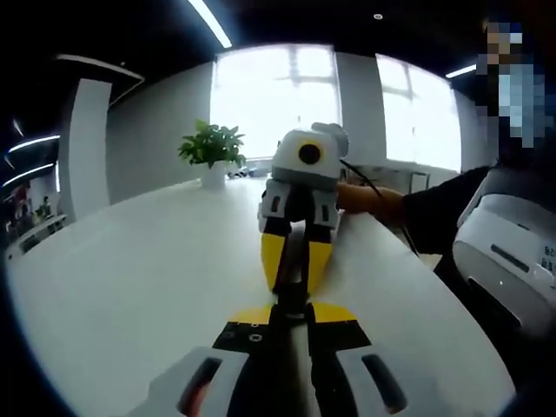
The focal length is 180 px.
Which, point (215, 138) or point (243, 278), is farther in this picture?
point (215, 138)

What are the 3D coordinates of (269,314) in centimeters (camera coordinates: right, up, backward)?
(-0.8, -5.0, -8.5)

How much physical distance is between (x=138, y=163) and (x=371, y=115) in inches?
150.92

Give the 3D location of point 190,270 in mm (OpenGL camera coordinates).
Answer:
(-108, -61, -184)

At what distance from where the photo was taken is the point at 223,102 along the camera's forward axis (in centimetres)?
229.4

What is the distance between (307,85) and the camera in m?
2.183

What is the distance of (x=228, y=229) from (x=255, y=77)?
9.297ft

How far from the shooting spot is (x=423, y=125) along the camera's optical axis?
6.812ft

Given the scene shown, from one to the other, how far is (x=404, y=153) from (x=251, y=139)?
2303 mm

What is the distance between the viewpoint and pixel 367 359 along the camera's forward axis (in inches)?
1.92

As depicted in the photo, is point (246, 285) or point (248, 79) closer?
point (246, 285)

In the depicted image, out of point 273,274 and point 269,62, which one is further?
point 269,62

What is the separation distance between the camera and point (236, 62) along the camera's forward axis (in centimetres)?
206.9

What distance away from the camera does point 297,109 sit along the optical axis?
2.303 m

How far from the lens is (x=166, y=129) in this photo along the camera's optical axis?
88.89 inches

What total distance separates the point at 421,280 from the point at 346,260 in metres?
0.092

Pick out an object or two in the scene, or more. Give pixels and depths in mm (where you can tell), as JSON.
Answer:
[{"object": "bright windows", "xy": [287, 95]}, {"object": "plastic buckle", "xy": [293, 291], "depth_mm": 133}, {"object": "white bench", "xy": [130, 287]}, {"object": "potted plant", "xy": [211, 149], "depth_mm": 924}]

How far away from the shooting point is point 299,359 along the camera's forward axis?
8.6 centimetres
